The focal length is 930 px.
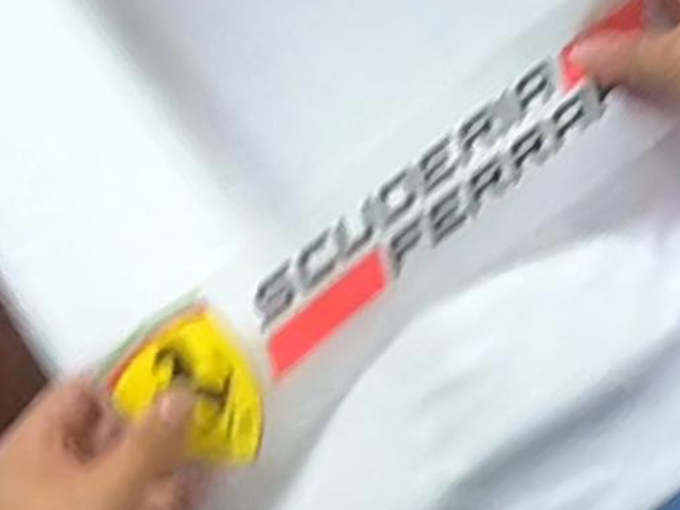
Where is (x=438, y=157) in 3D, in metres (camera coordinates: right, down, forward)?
(0.049, -0.048, 0.457)

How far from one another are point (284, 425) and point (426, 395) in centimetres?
7.1

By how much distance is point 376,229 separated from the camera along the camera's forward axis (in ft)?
1.507

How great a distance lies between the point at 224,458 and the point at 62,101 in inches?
8.30

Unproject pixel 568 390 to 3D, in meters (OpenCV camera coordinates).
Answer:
(0.114, 0.068, 0.457)

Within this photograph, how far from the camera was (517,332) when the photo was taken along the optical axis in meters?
0.460

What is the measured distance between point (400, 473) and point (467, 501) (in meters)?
0.036

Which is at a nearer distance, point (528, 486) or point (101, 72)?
point (528, 486)

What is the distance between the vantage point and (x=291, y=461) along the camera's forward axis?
1.458 ft

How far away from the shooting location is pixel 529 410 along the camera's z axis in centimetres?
45.6

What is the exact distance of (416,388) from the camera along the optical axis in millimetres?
456

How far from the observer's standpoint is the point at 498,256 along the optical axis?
18.17 inches

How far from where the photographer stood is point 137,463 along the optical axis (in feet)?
1.296

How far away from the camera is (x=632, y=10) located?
42.7 cm

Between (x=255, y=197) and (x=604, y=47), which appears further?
(x=255, y=197)

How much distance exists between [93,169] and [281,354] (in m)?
0.148

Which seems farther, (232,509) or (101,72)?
(101,72)

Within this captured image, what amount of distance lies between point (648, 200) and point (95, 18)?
0.308 meters

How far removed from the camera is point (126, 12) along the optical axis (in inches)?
20.18

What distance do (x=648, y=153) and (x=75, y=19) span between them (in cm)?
31.1

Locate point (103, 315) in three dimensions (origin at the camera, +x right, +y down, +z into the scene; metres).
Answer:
(-0.120, 0.031, 0.489)
